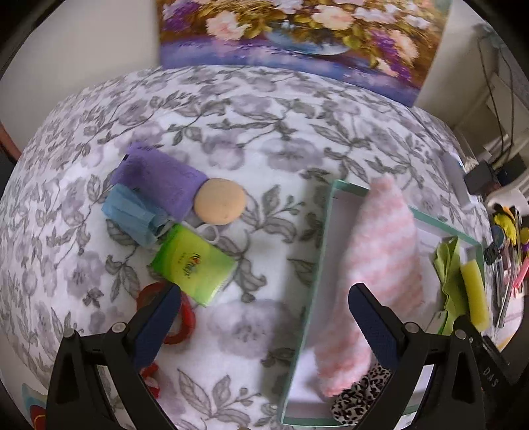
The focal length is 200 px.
Q: In a list sorted by increasing x-coordinate, would an object exactly at the image centre come before or after the pink-and-white fluffy cloth at <380, 265>?
a) after b) before
A: b)
Q: The blue cloth at <132, 215> would end up on which side, right or left, if the picture were turned through 360°?
a) left b) right
A: a)
